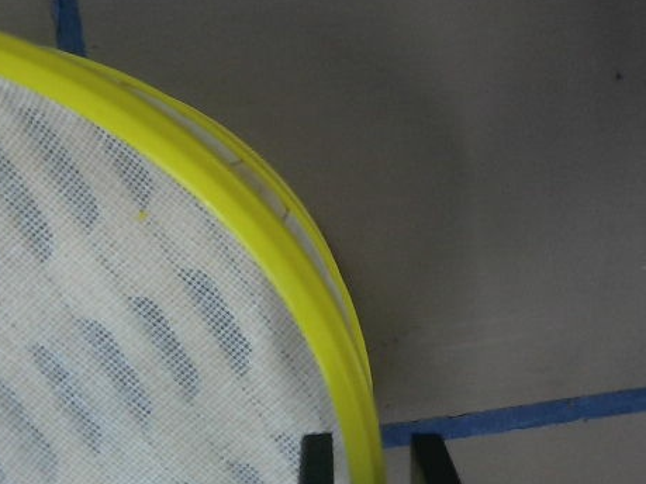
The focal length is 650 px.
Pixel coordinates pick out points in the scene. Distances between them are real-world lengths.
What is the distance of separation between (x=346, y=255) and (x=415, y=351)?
0.05 m

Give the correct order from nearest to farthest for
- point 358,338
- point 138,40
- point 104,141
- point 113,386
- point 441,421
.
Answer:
1. point 104,141
2. point 113,386
3. point 358,338
4. point 138,40
5. point 441,421

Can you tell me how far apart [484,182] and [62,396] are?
0.16 metres

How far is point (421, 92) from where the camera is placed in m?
0.24

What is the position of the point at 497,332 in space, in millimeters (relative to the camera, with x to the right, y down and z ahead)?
(68, 35, 253)

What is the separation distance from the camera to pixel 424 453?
146 millimetres

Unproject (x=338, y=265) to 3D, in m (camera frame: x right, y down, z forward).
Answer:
(0.006, 0.009, 0.248)

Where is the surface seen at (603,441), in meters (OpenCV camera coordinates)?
(0.112, 0.080, 0.260)

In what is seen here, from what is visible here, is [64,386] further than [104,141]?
Yes

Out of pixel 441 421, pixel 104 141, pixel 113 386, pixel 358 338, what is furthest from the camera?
pixel 441 421

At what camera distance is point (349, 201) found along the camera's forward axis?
245 millimetres

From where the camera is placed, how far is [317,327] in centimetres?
12.1

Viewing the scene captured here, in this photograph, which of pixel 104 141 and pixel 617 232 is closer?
pixel 104 141

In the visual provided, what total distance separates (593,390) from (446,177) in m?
0.10

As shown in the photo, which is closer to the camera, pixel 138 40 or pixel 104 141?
pixel 104 141

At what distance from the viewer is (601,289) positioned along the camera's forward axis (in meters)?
0.25

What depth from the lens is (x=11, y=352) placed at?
158 millimetres

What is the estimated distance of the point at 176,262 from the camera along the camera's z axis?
14.8 cm

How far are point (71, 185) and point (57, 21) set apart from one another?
0.388ft

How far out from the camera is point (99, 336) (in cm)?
15.6

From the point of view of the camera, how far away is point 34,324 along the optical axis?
156mm

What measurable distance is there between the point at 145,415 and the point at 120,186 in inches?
2.24

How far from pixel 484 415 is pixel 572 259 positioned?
0.07 m
